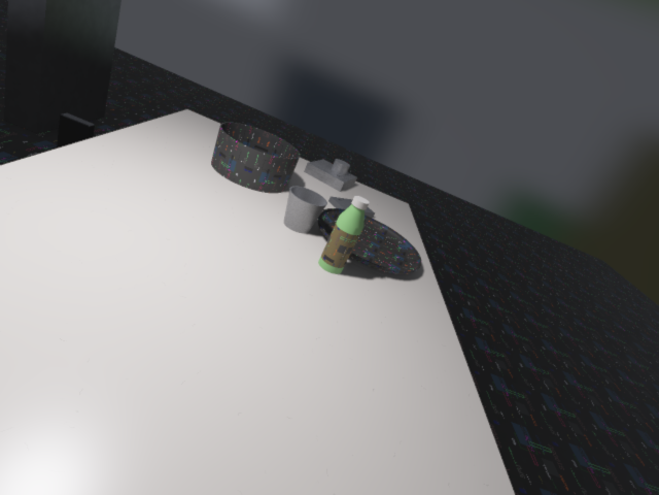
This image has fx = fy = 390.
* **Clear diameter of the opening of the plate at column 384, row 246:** 26.4 centimeters
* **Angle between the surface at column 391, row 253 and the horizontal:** 0 deg
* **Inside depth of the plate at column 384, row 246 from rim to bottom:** 1.9 centimeters
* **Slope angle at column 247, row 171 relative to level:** 88 deg
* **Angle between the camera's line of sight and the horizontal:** 25 deg
